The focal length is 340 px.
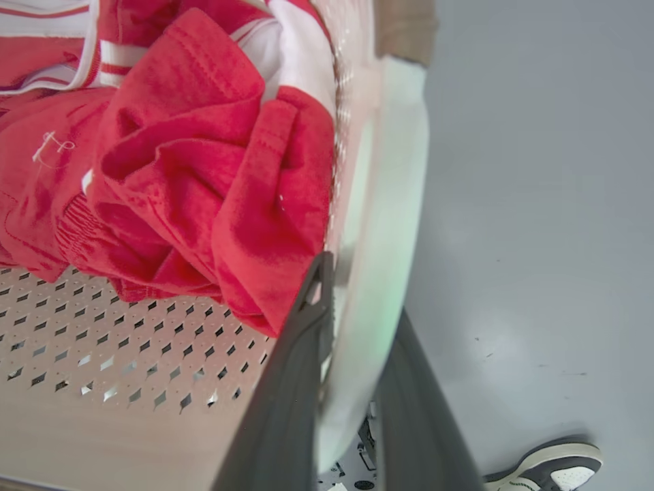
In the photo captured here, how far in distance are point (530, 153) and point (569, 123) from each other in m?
0.045

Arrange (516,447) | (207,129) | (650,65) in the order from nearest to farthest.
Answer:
1. (207,129)
2. (650,65)
3. (516,447)

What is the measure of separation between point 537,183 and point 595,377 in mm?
312

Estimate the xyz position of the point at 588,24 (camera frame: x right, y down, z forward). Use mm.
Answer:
(235, -198, 279)

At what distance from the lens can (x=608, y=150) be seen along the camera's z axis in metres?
0.318

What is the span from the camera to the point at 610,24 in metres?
0.276

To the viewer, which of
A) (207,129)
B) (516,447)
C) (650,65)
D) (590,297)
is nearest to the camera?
(207,129)

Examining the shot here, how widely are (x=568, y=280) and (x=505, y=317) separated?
0.280ft

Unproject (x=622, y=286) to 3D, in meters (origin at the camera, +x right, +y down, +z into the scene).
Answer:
(0.355, 0.050, 0.379)

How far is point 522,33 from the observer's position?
29.0cm

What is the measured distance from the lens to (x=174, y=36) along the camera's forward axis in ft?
0.527

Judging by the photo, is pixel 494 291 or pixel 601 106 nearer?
pixel 601 106

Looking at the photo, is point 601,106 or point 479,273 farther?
point 479,273

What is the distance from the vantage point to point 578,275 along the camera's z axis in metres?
0.381

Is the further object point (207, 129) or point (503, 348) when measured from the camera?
point (503, 348)

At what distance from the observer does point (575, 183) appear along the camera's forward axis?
1.103ft

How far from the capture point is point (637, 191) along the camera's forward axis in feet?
1.084

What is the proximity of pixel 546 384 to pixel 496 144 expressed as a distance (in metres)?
0.359

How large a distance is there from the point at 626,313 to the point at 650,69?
282 mm

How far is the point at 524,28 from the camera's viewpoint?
289 millimetres

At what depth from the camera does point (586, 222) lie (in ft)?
1.158

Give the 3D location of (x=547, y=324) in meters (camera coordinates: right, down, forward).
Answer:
(0.283, 0.102, 0.416)

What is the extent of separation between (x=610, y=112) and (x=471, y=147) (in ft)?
0.438
